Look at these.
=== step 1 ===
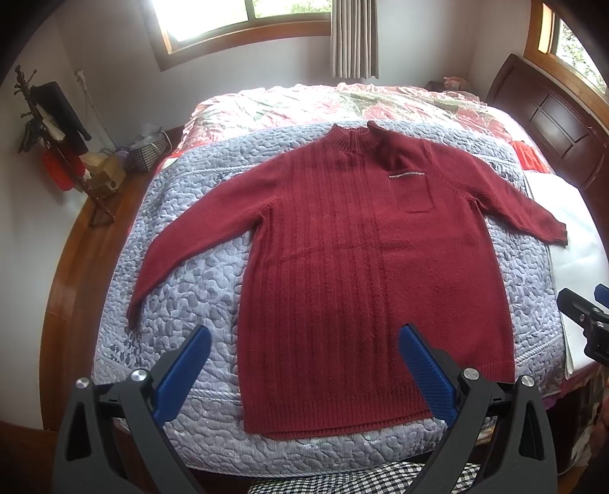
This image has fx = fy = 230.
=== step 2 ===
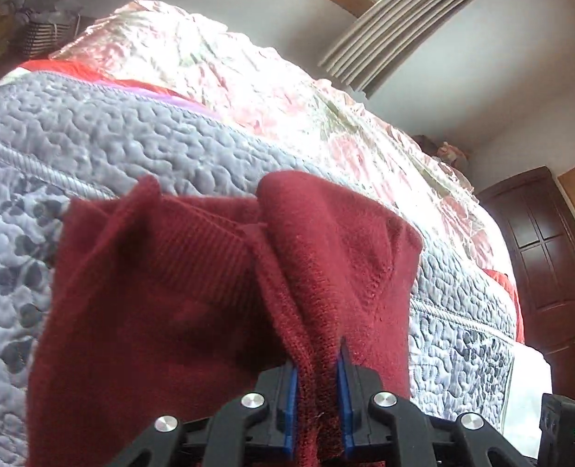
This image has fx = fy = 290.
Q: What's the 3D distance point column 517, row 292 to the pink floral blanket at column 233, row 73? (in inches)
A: around 57.8 inches
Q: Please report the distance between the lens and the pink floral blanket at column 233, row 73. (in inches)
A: around 31.5 inches
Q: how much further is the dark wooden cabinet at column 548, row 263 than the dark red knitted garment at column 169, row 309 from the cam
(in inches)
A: around 28.1 inches
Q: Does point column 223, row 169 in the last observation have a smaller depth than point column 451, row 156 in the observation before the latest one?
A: yes
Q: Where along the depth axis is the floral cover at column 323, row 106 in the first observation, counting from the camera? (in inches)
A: around 40.1 inches
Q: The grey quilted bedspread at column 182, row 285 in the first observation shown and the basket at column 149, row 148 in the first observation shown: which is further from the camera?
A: the basket
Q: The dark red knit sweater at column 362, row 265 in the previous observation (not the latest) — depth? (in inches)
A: around 14.5 inches
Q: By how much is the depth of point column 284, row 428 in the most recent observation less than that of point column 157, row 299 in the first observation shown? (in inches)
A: 12.0 inches
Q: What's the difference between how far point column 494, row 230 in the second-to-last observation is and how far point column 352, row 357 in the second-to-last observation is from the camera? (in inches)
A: around 2.6 inches
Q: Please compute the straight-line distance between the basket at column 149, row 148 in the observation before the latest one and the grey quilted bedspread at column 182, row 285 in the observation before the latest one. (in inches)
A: around 80.5 inches
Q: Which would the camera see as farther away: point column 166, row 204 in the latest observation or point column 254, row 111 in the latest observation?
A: point column 254, row 111 in the latest observation
